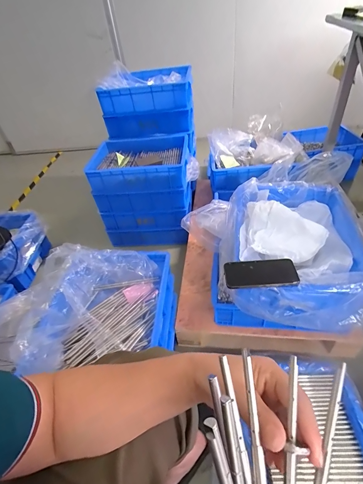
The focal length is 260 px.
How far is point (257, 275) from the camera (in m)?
0.610
